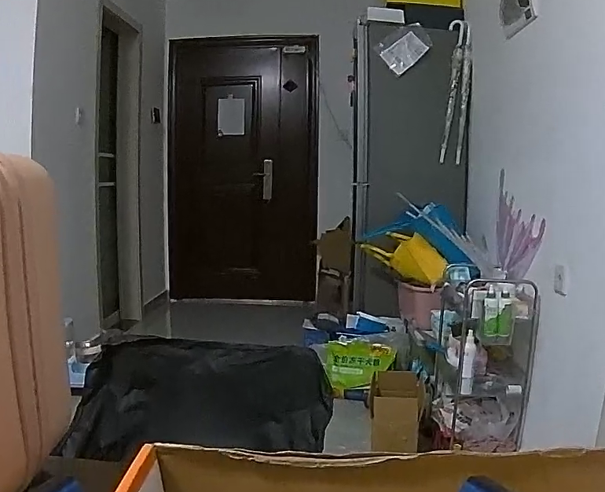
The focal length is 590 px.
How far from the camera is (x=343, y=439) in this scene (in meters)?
2.162

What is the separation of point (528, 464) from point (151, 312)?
13.939 feet

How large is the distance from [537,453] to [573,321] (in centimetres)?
140.3

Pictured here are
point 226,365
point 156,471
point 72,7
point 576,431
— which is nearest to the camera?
point 156,471

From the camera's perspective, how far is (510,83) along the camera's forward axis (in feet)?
7.106

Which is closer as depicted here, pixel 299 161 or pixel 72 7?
pixel 72 7

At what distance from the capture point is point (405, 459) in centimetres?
30.0

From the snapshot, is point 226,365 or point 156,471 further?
point 226,365

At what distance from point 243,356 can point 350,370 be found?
1445mm

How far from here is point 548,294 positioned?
69.11 inches

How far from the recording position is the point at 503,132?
7.436 feet

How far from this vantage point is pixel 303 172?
463.1 cm

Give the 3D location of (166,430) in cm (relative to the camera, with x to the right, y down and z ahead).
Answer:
(-26.4, 35.4, 108.2)

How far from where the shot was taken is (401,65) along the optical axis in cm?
278.7

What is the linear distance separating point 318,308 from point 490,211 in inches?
92.14

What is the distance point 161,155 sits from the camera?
4.509 meters

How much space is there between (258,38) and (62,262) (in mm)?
2574

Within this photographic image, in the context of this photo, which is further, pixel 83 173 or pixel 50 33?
pixel 83 173

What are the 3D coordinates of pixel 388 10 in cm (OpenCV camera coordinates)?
(43.3, -118.9, 276.9)

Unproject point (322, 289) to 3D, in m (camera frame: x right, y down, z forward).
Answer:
(0.155, 0.335, 4.549)

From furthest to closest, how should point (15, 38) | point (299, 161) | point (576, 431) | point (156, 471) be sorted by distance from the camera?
point (299, 161) → point (15, 38) → point (576, 431) → point (156, 471)

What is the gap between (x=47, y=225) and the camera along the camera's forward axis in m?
0.371

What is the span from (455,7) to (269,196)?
227.3 cm
